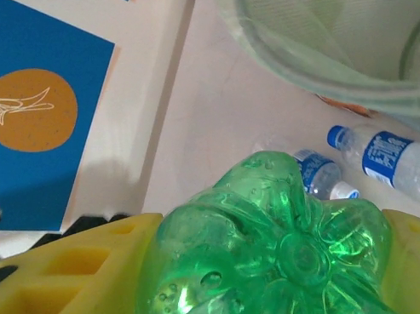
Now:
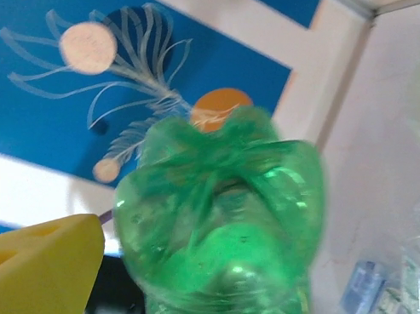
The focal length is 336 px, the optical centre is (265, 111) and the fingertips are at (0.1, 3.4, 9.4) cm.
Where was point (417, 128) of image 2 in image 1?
[230, 15]
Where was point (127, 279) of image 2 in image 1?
out of view
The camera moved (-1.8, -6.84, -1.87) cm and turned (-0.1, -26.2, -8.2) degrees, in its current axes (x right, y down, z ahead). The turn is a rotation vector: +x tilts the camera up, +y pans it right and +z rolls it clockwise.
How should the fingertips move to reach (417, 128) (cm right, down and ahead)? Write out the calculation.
In image 1: (230, 15)
Lens distortion: small
With the camera's turn undone = (230, 15) rotated by (0.1, 26.2, 8.2) degrees = (404, 15)
Shift in y = 15 - 128 = -113 px
Pixels from centre = 15 - 111 = -96 px
Depth = (focal length * move down - pixels from centre * move ahead) / shift = (336 * (-6.84) - (-96) * (-1.87)) / (-113) = (-2298.24 - 179.52) / (-113) = -2477.76 / (-113) = 21.9 cm
Right of the camera = (x - centre x) * depth / focal length = (417 - 265) * 21.9 / 336 = 9.9 cm
Down from the camera = (y - centre y) * depth / focal length = (128 - 111) * 21.9 / 336 = 1.1 cm
From the fingertips = (right, down, depth) - fingertips = (9.9, 1.1, 21.9) - (0.1, 3.4, 9.4) = (9.8, -2.3, 12.5) cm
If I closed now, would that point be between the fingertips? no
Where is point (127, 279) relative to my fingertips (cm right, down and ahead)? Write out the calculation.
In image 1: out of view, so can't triangulate
Estimated depth ≈ 26.0 cm
Right of the camera ≈ -10.8 cm
Down from the camera ≈ 13.2 cm
From the fingertips = (right, down, depth) - fingertips = (-10.8, 13.2, 26.0) - (0.1, 3.4, 9.4) = (-10.9, 9.8, 16.6) cm
If I closed now, would that point be between the fingertips? no
